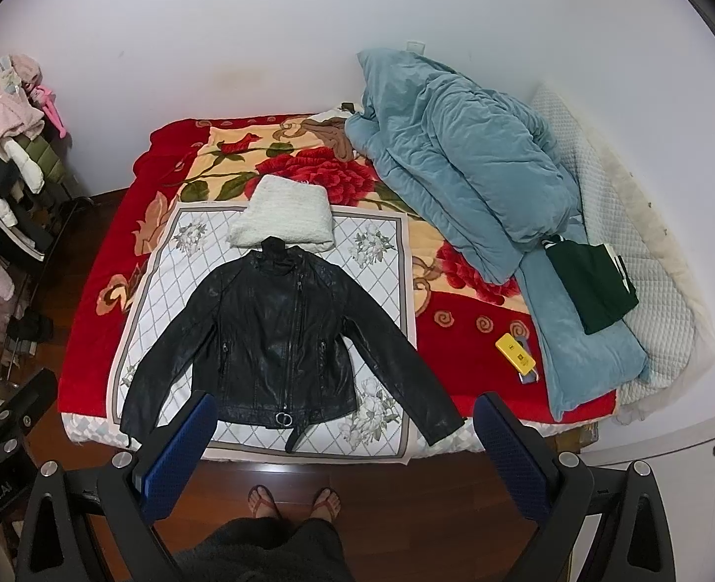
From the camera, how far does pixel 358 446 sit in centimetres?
67.4

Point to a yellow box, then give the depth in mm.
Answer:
(514, 353), 823 mm

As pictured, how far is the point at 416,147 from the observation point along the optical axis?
39.62 inches

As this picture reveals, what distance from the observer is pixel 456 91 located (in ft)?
2.933

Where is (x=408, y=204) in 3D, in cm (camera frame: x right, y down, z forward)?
(18.2, -30.7, 105.5)

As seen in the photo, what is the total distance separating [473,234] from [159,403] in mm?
1047

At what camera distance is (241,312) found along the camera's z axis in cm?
78.7

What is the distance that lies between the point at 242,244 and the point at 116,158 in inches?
53.74

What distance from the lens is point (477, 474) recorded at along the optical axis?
103.8 cm

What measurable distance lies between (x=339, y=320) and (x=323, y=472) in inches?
25.26

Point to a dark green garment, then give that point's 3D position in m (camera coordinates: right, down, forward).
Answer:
(590,286), at (0.821, -0.027, 0.847)

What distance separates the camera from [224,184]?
1.056m

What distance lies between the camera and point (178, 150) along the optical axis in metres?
1.133

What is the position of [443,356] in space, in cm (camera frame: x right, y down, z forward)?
(24.0, 17.9, 81.1)

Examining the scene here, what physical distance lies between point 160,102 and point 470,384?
6.010ft

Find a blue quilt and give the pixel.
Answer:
[467, 167]

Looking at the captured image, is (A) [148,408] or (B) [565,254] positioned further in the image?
(B) [565,254]

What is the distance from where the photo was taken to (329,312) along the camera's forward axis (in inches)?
31.85

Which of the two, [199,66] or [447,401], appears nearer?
[447,401]
